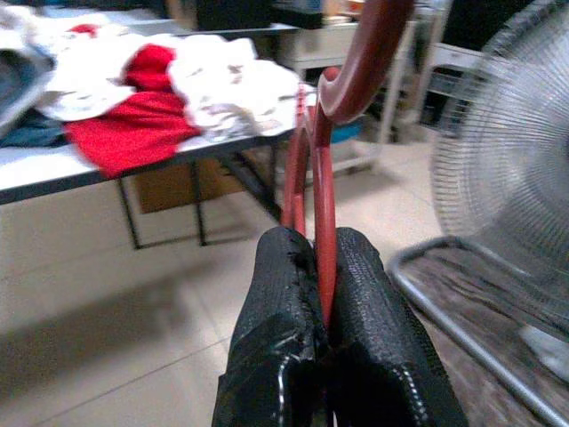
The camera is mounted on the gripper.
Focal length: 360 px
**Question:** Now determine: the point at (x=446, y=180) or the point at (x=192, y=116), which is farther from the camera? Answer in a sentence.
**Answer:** Of the point at (x=446, y=180) and the point at (x=192, y=116), the one farther from the camera is the point at (x=446, y=180).

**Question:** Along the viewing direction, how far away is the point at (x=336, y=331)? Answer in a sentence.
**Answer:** In camera coordinates, the point at (x=336, y=331) has a depth of 0.064 m.

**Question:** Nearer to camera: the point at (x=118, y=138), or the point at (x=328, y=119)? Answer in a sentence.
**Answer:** Measured from the camera, the closer of the point at (x=118, y=138) and the point at (x=328, y=119) is the point at (x=328, y=119).

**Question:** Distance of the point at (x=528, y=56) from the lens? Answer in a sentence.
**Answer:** The point at (x=528, y=56) appears at a camera distance of 0.458 m.

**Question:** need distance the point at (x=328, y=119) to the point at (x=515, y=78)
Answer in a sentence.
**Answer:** The point at (x=328, y=119) and the point at (x=515, y=78) sit about 0.519 m from each other.

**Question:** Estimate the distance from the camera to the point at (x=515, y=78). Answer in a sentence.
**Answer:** The point at (x=515, y=78) has a depth from the camera of 0.472 m.

